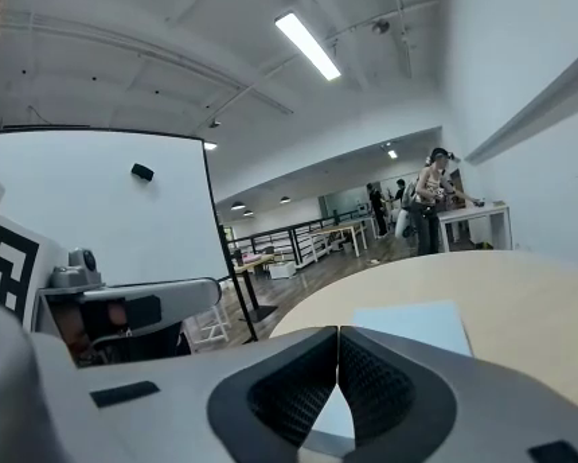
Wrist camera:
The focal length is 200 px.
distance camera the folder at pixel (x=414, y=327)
About 0.314 metres.
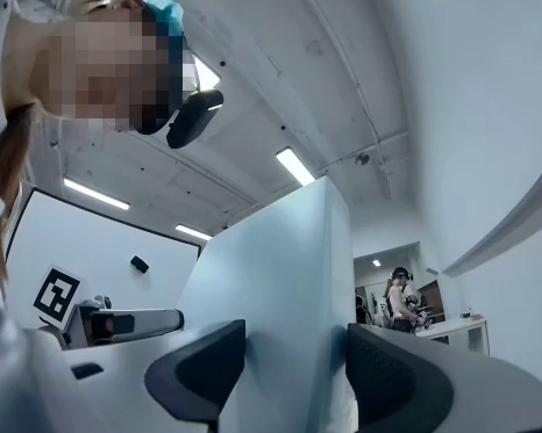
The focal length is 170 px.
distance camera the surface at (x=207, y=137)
About 2.449 metres.
